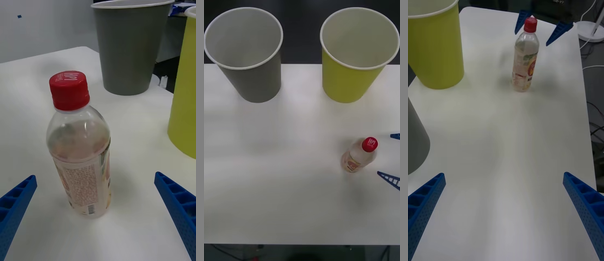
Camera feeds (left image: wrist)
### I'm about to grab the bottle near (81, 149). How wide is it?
around 6 cm

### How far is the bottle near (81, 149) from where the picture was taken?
around 15 cm

